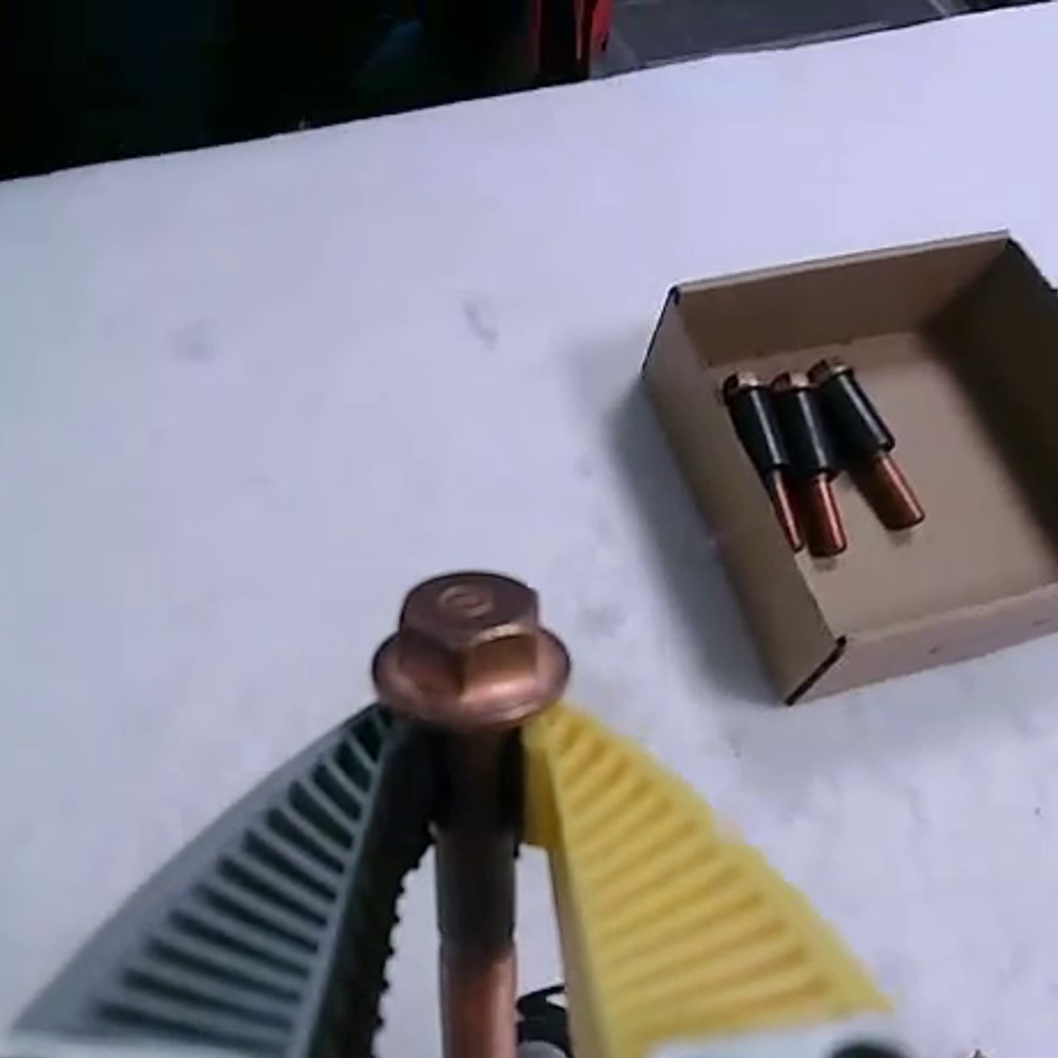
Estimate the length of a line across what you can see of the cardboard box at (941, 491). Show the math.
Physical size ≈ 15.3 cm
Endpoints: (842, 257), (1006, 643)
Size in the image = √((1006 - 842)² + (643 - 257)²) = 419 px
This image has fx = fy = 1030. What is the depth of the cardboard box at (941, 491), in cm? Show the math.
Depth = focal length · physical size / size in the image = 1030 · 15.3 / 419 = 37.6 cm
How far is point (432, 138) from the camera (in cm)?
47.3
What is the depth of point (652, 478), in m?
0.396
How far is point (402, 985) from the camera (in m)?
0.300
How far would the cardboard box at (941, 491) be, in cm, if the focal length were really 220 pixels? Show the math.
Depth = focal length · physical size / size in the image = 220 · 15.3 / 419 = 8.0 cm
